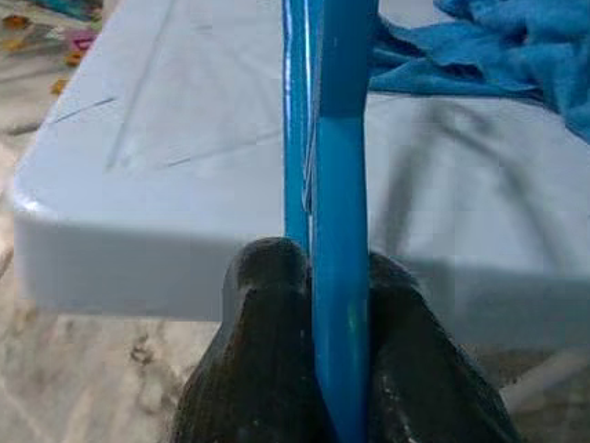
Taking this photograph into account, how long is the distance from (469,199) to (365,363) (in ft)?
0.58

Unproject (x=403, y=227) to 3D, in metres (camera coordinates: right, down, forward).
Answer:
(0.039, 0.002, 0.202)

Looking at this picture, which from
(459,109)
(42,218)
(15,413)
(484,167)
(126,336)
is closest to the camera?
(42,218)

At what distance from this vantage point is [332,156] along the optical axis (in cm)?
7.1

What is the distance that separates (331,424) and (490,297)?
15.5 cm

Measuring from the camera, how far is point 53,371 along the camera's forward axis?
0.95 m

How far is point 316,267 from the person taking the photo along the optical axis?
0.07 m

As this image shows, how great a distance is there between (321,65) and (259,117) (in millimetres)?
178

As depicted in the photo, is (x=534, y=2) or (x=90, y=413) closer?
(x=534, y=2)

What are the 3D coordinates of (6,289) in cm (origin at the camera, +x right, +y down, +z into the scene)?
(-56.8, 13.3, 107.7)

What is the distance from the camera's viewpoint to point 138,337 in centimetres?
104.6

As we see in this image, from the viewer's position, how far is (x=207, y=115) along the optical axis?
0.790 feet

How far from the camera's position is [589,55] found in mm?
298

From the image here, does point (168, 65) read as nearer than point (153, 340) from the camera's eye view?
Yes

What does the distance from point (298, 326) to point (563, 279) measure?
0.537ft

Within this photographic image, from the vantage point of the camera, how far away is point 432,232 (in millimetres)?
202

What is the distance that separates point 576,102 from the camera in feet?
0.98

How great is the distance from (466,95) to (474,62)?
0.075 ft

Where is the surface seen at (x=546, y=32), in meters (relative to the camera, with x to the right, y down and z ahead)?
(0.139, -0.104, 0.311)

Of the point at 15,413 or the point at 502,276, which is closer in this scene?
the point at 502,276

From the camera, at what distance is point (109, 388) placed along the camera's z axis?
94.9 cm

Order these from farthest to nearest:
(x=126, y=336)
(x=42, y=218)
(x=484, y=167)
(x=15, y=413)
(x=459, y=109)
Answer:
(x=126, y=336) → (x=15, y=413) → (x=459, y=109) → (x=484, y=167) → (x=42, y=218)

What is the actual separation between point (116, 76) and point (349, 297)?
223 mm
